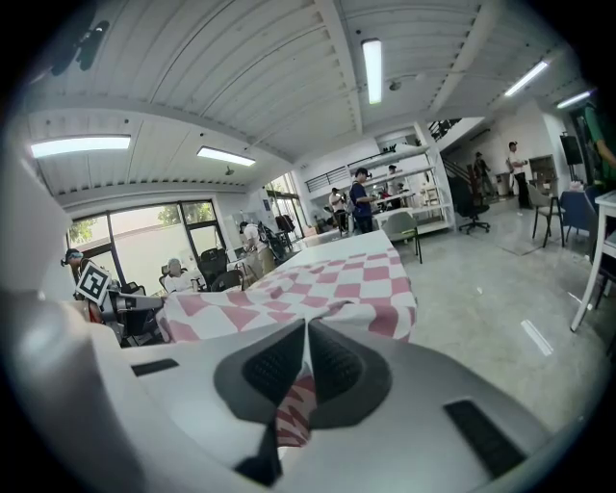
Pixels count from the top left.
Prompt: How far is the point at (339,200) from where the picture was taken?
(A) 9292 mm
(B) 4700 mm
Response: B

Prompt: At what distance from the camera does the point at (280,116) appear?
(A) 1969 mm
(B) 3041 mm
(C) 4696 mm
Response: A

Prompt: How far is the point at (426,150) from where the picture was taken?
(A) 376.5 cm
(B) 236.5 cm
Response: B

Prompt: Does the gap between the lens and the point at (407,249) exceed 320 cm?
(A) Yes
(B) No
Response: B

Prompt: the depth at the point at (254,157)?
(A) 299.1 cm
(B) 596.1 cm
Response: A

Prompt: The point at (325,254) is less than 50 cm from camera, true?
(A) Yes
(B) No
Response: B

